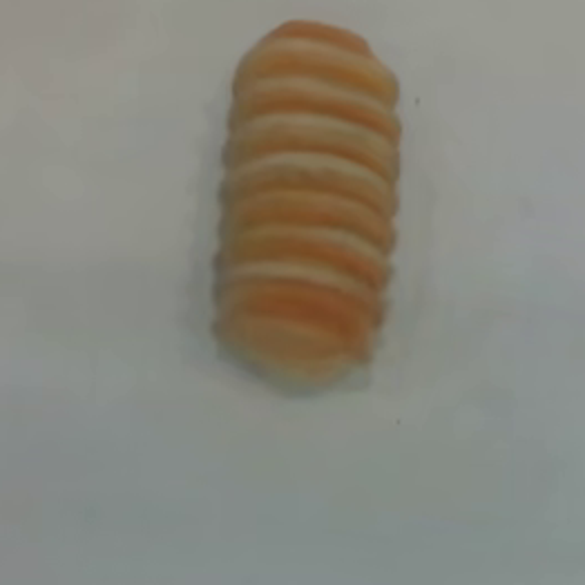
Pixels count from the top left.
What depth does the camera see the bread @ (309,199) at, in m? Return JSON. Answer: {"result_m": 0.463}
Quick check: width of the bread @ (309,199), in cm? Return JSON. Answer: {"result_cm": 6.1}
